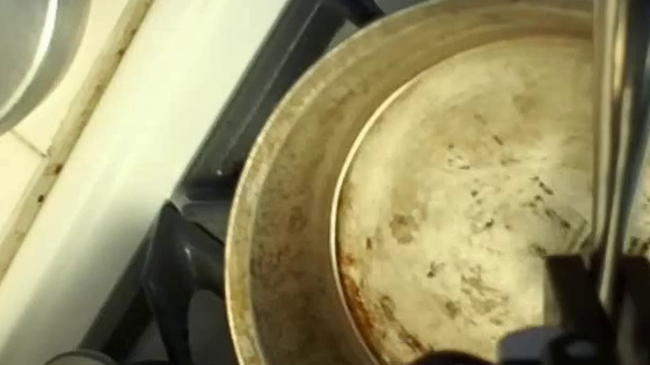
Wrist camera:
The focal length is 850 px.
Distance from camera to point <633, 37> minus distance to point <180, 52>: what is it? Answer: -0.20 m
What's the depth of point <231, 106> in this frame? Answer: 0.33 m
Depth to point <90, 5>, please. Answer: 0.34 m
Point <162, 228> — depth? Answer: 0.35 m
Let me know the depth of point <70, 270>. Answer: 0.39 m
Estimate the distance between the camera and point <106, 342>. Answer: 0.39 m
